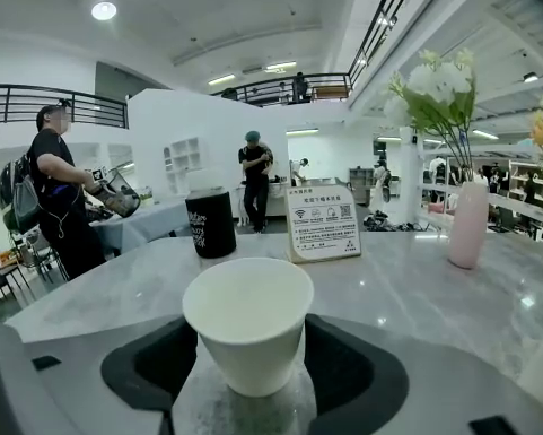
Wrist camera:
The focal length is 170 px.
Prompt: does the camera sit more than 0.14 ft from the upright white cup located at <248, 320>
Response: yes

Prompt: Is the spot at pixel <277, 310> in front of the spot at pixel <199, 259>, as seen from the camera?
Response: yes

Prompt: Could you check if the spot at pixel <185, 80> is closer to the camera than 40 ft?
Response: yes

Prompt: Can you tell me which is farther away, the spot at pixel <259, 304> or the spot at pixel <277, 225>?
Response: the spot at pixel <277, 225>

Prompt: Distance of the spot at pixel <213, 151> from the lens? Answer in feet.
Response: 10.3 ft

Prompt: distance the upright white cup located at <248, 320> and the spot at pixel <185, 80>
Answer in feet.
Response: 23.6 ft

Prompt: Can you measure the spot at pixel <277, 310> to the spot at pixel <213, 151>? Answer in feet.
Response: 11.6 ft

